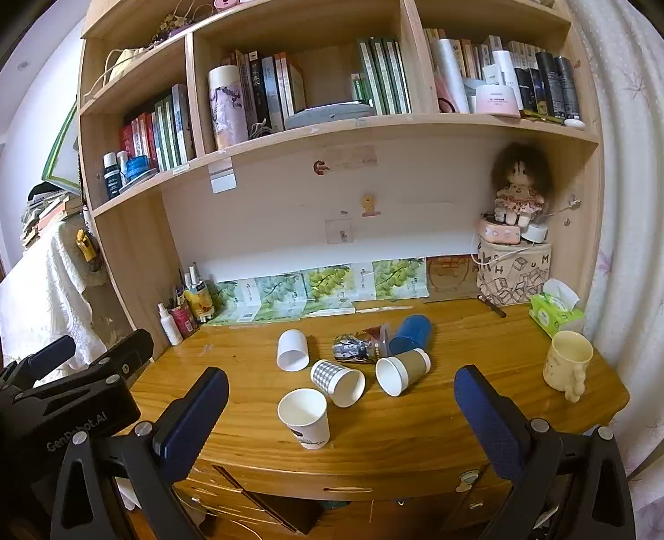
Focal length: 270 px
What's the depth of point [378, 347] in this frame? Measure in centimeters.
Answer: It's about 48.2 centimeters away.
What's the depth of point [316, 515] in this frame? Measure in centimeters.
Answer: It's about 71.4 centimeters away.
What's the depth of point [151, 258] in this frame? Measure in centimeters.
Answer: It's about 69.3 centimeters away.
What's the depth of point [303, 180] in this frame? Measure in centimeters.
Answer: It's about 70.3 centimeters away.
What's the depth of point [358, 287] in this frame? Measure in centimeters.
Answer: It's about 80.6 centimeters away.
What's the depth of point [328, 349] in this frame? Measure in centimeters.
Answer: It's about 60.2 centimeters away.
